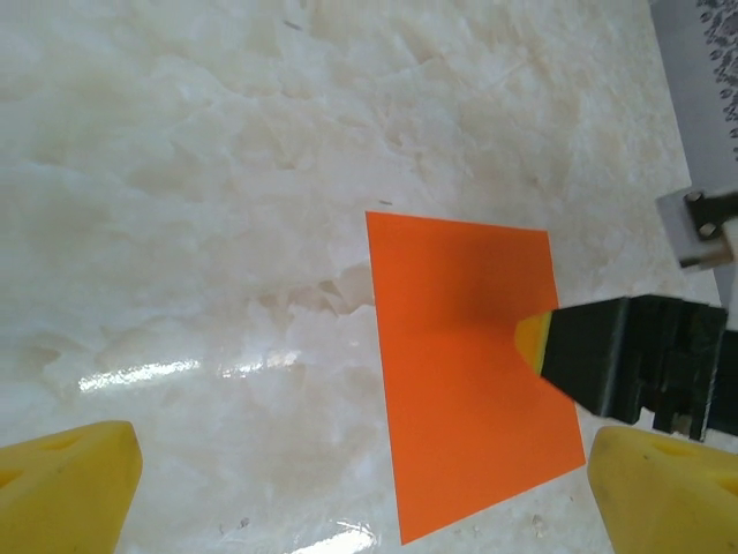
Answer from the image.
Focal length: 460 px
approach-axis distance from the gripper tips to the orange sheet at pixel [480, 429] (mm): 155
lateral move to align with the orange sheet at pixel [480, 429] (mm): right: 76
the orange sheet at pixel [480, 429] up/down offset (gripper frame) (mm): down: 146
